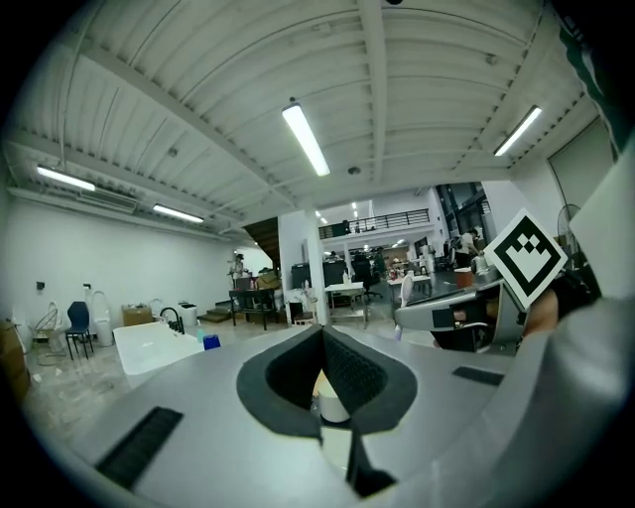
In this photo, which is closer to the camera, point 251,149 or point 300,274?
point 251,149

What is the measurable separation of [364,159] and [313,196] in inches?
56.37

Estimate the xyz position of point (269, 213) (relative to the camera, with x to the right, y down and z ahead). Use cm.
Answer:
(-131.1, -100.8, 368.5)

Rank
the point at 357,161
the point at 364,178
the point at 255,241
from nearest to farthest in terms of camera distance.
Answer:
the point at 357,161 < the point at 364,178 < the point at 255,241

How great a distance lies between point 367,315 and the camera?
9.529 ft

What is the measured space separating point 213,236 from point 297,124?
13.833 feet

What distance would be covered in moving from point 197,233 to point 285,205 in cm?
272.1

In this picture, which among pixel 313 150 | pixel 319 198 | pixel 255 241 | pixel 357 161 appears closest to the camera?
pixel 313 150

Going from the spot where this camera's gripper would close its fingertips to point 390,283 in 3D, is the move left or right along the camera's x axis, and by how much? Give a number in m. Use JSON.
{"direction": "right", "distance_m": 1.255}

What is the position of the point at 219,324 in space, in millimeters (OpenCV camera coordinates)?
(-2462, 1773, 3062)

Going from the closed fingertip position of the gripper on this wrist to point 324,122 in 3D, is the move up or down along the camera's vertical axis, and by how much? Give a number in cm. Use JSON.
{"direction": "up", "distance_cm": 170.6}

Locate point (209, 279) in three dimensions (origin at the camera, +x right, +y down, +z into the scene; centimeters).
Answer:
(-345.9, 83.3, 404.1)

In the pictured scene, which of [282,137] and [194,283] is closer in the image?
[282,137]

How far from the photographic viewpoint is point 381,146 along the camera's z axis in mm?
1774

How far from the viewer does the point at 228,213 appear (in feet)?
11.439

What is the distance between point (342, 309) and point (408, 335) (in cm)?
146.9

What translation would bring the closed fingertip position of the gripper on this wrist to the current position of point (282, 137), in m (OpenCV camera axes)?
(-0.523, -1.622, 1.595)

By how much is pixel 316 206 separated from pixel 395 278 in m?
2.342

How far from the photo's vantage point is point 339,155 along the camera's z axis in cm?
219.7

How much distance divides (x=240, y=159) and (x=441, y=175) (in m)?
3.864

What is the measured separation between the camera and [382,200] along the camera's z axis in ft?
14.989

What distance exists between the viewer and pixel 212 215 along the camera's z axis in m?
3.379

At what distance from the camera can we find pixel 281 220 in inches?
148.02

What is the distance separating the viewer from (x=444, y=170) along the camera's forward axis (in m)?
2.505

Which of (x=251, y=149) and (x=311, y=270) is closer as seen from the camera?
(x=251, y=149)

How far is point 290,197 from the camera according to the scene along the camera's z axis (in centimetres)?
322.1

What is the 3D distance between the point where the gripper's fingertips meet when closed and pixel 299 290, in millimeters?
2814
